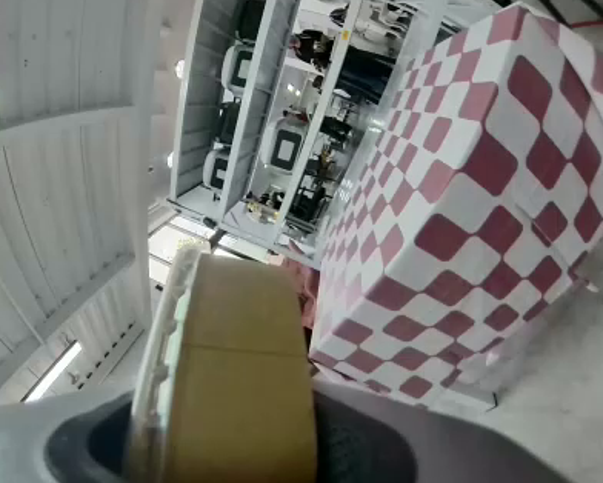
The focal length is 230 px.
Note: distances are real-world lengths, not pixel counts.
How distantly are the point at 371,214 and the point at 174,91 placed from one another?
557.3 centimetres

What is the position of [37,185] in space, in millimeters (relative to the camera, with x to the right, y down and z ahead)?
(-2143, -568, 1125)

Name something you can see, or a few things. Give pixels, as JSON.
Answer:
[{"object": "table", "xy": [476, 223]}, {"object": "container", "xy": [236, 391]}]

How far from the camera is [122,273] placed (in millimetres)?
2669

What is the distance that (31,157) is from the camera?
0.995 metres

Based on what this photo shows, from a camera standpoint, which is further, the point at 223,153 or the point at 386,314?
the point at 223,153

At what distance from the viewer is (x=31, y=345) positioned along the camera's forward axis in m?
1.197

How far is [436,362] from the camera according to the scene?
532 millimetres

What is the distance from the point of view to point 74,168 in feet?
4.924

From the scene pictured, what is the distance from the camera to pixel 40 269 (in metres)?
1.335

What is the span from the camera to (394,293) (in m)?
0.468

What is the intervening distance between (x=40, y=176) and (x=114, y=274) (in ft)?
5.851

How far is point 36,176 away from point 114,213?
1.290 m

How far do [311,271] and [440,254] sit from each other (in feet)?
6.020

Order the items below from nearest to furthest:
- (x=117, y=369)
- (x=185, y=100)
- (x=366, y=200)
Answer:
(x=366, y=200) → (x=185, y=100) → (x=117, y=369)

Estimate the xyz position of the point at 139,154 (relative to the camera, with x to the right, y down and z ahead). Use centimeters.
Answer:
(-174.8, -104.5, 211.1)

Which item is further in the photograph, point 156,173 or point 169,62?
point 156,173

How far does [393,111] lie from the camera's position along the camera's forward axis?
820 mm
